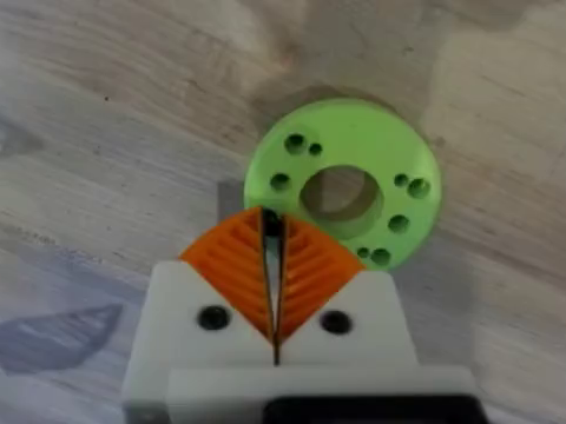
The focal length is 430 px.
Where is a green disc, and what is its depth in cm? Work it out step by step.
Location: (340, 133)
Edge pixels: (267, 133), (435, 217)
Size in the image = √((435 − 267)² + (217 − 133)²) = 188 px
Physical size ≈ 8.5 cm
Depth = focal length × physical size / size in the image = 430 × 8.5 / 188 = 19.4 cm
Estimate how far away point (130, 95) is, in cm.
20.3
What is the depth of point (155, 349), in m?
0.129
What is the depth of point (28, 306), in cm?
26.2
